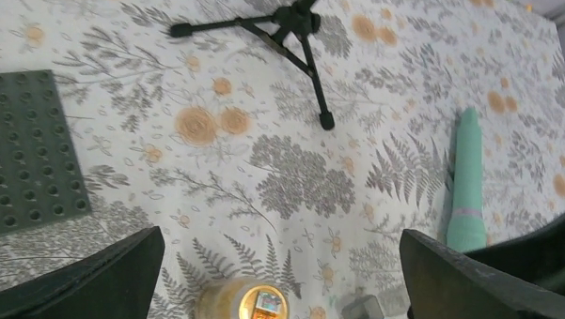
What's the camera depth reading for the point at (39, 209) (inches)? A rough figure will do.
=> 12
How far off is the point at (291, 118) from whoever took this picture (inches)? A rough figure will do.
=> 18
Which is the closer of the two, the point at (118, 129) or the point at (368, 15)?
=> point at (118, 129)
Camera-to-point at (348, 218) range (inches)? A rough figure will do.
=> 18
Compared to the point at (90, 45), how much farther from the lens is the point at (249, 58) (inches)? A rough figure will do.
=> 3
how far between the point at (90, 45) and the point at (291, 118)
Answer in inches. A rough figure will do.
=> 8
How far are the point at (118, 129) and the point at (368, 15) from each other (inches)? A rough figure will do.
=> 15
